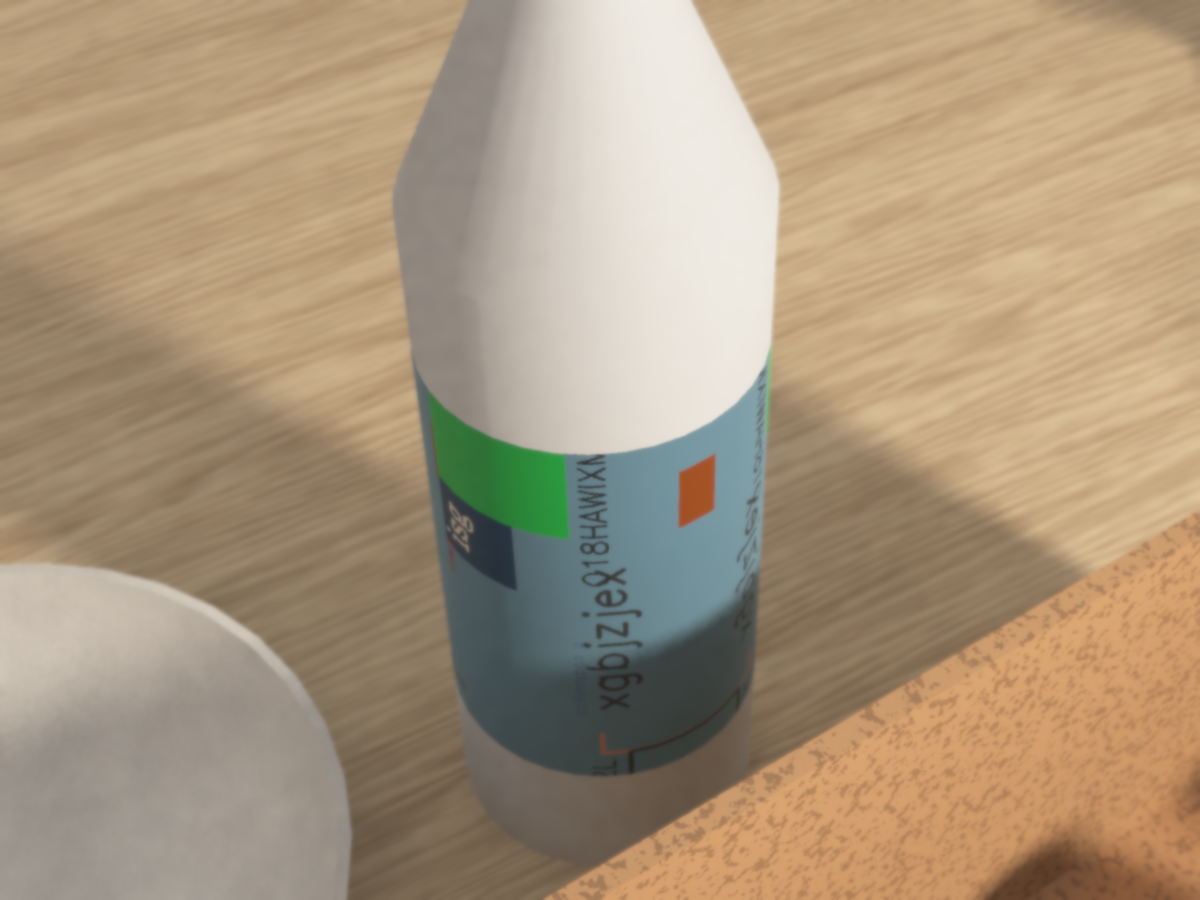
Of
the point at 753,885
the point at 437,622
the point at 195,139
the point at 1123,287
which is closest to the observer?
the point at 753,885

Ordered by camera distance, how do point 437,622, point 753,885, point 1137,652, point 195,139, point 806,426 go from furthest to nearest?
point 195,139 > point 806,426 > point 437,622 > point 1137,652 > point 753,885

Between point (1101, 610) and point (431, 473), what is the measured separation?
144mm

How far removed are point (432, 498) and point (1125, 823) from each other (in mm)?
195

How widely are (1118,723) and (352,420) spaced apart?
26.5 centimetres

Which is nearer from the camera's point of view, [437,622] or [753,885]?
[753,885]

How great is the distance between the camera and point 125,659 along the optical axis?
0.495 m

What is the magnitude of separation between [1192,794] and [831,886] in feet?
0.460

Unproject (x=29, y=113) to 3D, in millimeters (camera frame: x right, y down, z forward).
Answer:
(-216, -127, 712)

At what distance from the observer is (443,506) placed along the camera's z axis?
40.8cm

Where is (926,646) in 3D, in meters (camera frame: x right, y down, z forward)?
(0.091, 0.055, 0.523)

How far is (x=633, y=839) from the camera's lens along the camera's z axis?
0.469 m

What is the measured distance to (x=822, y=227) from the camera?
65.2 cm

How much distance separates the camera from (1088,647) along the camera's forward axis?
0.391 m

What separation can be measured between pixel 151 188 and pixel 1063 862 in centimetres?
40.0

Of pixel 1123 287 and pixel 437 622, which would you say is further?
pixel 1123 287

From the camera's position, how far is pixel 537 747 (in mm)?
446

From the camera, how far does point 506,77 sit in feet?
1.085

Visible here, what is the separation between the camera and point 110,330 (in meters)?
0.624

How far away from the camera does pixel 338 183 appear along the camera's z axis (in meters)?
0.676

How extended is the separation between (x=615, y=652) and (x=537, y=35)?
147 mm

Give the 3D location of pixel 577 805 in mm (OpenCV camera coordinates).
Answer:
(-5, 86, 458)
